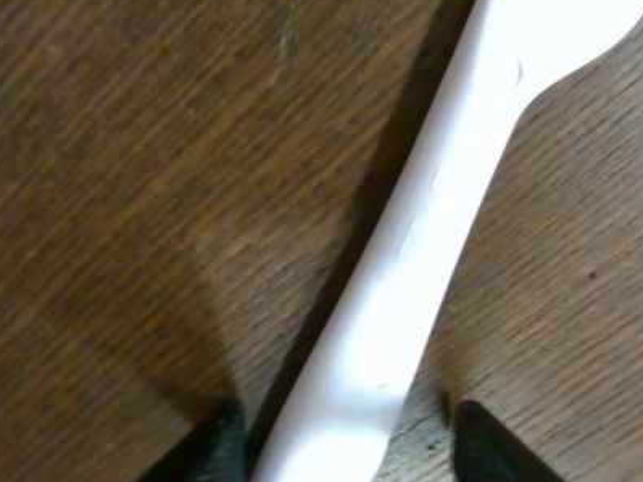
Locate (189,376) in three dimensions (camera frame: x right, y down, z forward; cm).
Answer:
(-2.3, 2.4, 9.3)

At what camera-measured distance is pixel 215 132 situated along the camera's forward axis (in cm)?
7.8

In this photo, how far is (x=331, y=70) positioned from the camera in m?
0.074

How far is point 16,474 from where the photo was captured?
3.98 inches

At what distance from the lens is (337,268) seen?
0.281 ft

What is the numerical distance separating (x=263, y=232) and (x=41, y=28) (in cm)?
4.1

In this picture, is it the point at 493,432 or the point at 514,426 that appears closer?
the point at 493,432

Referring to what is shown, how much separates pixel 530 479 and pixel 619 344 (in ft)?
0.137

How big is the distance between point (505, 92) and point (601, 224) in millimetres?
29

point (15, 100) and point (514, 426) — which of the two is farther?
point (514, 426)

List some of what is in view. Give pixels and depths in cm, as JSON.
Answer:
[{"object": "white plastic knife", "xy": [456, 195], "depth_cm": 7.8}]

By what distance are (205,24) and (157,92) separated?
12mm

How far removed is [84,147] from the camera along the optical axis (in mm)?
78

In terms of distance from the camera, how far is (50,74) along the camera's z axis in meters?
0.075

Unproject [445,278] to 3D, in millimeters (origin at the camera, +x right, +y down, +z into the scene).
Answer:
(20, 6, 84)

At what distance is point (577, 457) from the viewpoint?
101mm

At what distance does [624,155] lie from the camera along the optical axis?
79 mm
